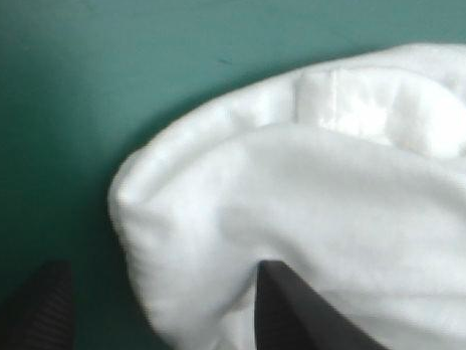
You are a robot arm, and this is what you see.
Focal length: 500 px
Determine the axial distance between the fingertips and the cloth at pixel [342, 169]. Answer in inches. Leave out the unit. 0.8
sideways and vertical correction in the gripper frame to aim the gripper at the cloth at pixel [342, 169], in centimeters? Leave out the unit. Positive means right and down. [+4.5, -2.5]
